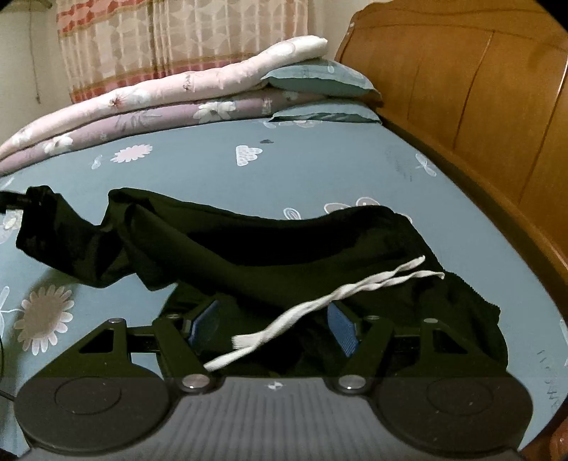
1. Determine whether the spot at pixel [281, 177] or the spot at pixel [407, 110] is closer to the camera.
spot at pixel [281, 177]
2. Determine whether the spot at pixel [313, 126] or the spot at pixel [105, 164] is closer to the camera.
spot at pixel [105, 164]
3. Determine whether the spot at pixel [155, 186] or the spot at pixel [410, 145] is closer to the camera.
spot at pixel [155, 186]
4. Find the distance between the spot at pixel [407, 110] and the spot at pixel [313, 126]. [inches] Roughly is fine.
13
5. Under 50 inches from the camera, the spot at pixel [421, 142]?
Yes
6. Could you work out the distance between the spot at pixel [105, 164] and the spot at pixel [421, 142] in inches? Roughly is fine.
38
